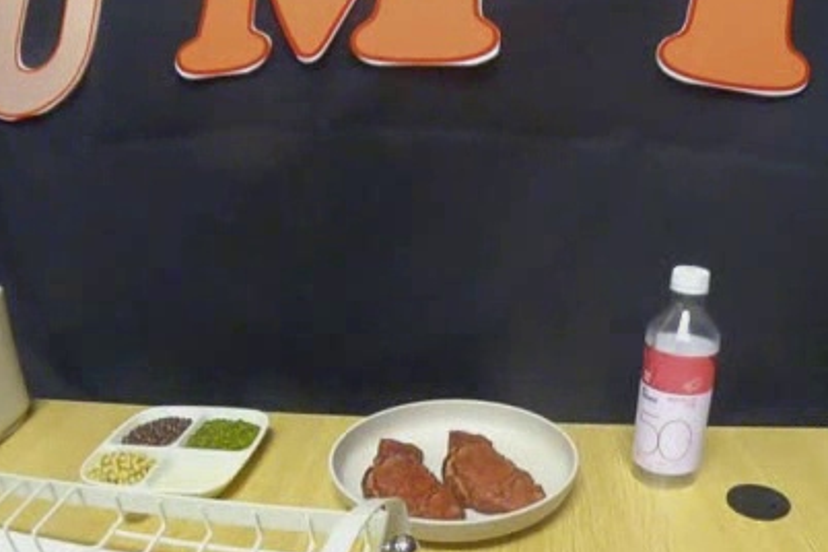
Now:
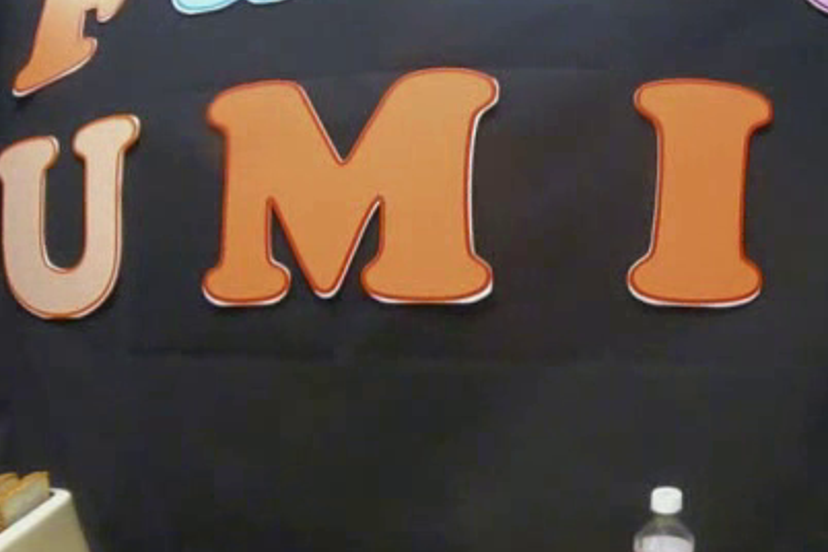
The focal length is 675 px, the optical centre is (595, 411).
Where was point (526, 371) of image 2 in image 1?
[530, 150]
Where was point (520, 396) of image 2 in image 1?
[521, 178]
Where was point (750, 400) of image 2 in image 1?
[788, 208]
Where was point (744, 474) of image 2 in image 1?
[778, 293]
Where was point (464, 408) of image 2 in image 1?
[454, 190]
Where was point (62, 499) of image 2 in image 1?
out of view
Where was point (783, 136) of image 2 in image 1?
out of view
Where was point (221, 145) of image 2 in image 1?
out of view
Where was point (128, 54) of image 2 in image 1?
out of view
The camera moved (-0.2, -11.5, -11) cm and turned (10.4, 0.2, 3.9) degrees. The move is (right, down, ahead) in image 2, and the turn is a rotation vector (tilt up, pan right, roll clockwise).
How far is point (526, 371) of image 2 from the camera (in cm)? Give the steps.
In image 1: (530, 150)
Lens distortion: too large to triangulate
Estimated depth: about 73.9 cm
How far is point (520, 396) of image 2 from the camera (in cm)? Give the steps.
In image 1: (521, 178)
Lens distortion: too large to triangulate
Estimated depth: about 74.6 cm
